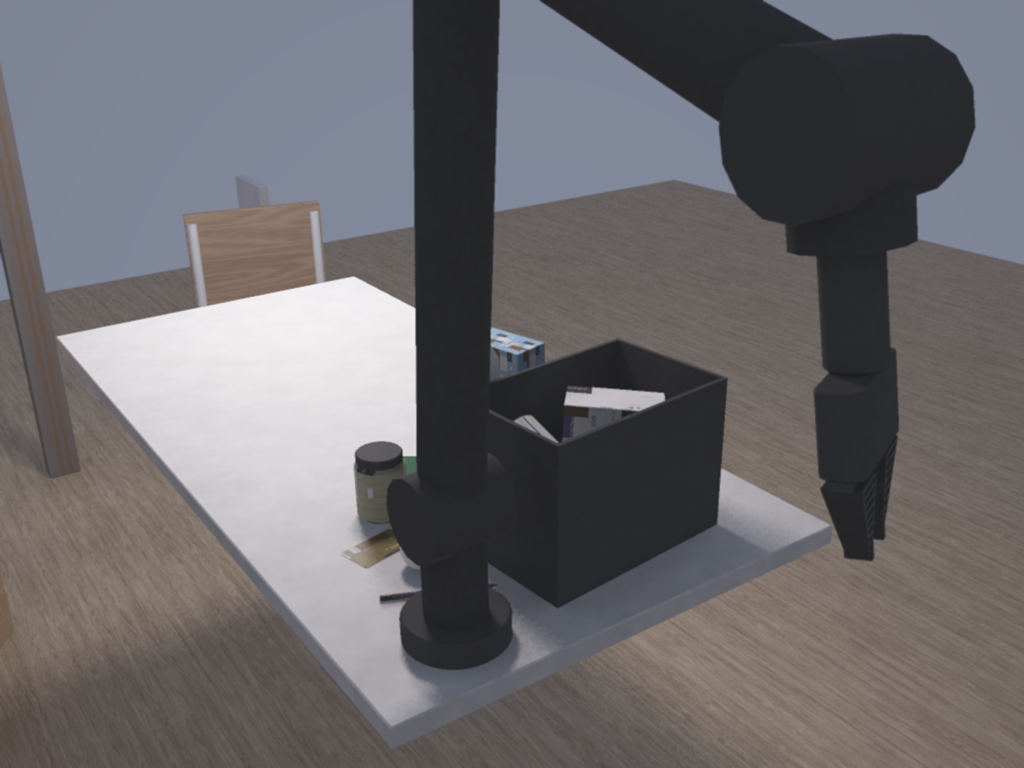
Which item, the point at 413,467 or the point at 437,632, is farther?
the point at 413,467

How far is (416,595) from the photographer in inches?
49.06

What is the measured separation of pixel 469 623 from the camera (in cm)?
118.2

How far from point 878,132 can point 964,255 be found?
220.69 inches

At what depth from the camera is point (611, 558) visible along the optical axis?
1318 millimetres

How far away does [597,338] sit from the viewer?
180.34 inches

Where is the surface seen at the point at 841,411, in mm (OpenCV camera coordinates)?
(194, 16, 619)

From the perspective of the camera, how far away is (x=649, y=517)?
4.414 ft

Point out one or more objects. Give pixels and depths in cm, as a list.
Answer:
- card (373,549): 140.5 cm

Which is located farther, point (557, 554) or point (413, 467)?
point (413, 467)

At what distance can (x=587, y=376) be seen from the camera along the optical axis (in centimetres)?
148.1

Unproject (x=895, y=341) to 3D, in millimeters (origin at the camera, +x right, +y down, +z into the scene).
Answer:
(1643, -182, 4495)

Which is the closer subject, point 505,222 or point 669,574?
point 669,574

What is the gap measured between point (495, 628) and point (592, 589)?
175 millimetres

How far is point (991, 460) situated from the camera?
347.6 centimetres

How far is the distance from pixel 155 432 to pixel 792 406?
269.6cm

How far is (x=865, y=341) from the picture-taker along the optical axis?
0.635 metres

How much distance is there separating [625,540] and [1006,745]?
143.7cm
